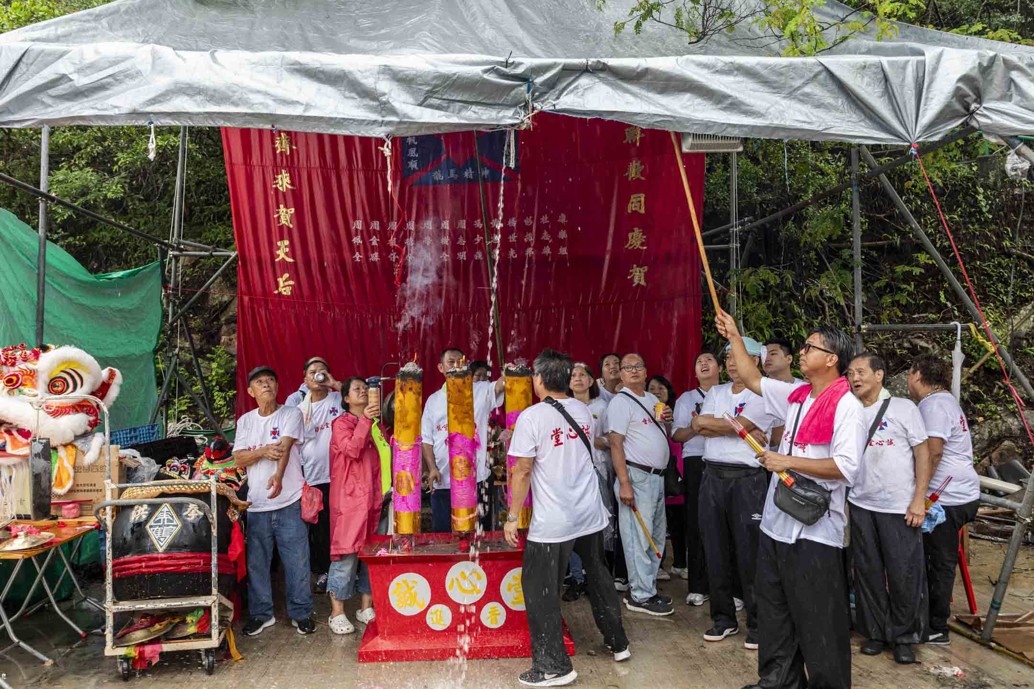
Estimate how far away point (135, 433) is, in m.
6.461
